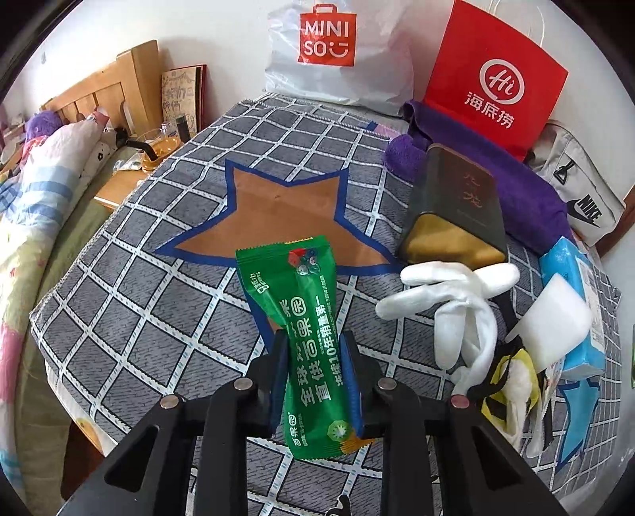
From the camera's viewpoint, the farther of point (466,180) and point (328,160) is point (328,160).
From the camera's viewpoint, the farther of point (330,76) and point (203,112) is point (203,112).
From the camera's viewpoint, the farther of point (404,159) and point (335,122) is point (335,122).
The camera is separated from point (443,107) by 31 cm.
Measured in 3D, the distance from point (404,159) to point (466,180) is 8 cm.
A string stretched from point (335,122) to point (330,76) would measure 8 cm.
The distance from point (203,112) to point (328,160) is 61 cm.
